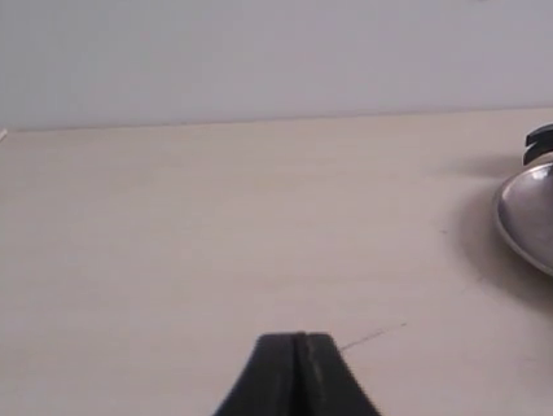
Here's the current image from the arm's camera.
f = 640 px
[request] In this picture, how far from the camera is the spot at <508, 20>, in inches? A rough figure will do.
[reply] Somewhere near 25 in.
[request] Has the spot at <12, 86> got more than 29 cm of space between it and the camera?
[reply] yep
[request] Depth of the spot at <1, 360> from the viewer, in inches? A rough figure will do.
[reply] About 16 in.
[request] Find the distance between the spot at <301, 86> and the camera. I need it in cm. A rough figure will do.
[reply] It's about 68 cm away.
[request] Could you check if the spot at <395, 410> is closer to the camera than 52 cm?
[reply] yep
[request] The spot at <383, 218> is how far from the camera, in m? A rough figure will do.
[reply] 0.51 m.
